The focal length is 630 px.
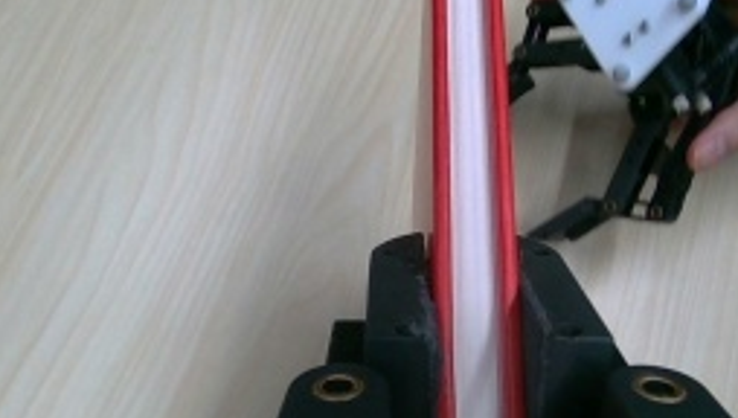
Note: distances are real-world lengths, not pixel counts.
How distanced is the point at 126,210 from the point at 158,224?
2.0 cm

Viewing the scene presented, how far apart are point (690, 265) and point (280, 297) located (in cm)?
22.3

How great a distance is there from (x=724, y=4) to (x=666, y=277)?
140 millimetres

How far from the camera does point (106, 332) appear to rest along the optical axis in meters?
0.33

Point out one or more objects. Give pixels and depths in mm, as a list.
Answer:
- red covers (472, 114): 99 mm

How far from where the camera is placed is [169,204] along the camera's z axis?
353mm

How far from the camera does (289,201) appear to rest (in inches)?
13.92

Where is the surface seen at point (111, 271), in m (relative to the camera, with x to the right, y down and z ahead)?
(-0.135, 0.033, 0.339)

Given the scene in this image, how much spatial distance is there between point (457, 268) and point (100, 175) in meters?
0.32

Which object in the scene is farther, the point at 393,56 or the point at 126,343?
the point at 393,56

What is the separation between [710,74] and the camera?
0.25m

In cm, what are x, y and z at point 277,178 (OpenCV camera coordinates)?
(-5.1, -1.7, 35.9)

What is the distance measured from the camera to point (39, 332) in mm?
326

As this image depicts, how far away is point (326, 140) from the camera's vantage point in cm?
36.8

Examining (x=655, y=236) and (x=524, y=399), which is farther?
(x=655, y=236)

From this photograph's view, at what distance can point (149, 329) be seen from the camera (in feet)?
1.07

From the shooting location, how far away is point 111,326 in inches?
12.87

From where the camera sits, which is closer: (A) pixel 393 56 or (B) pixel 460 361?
(B) pixel 460 361
